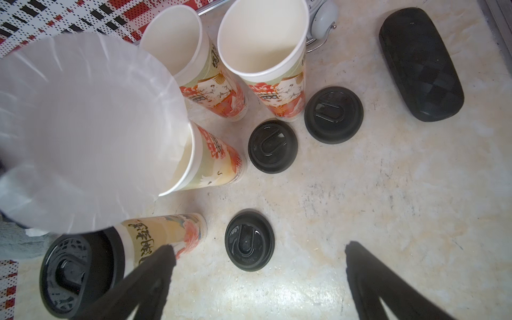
Which gripper side, right or left, should face away from the lid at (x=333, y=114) for a sideways push, as the camera sees it? left
If you guide a person facing the camera toward the lid by clock directions, with 12 straight ahead, is it closer to 3 o'clock or 9 o'clock? 9 o'clock
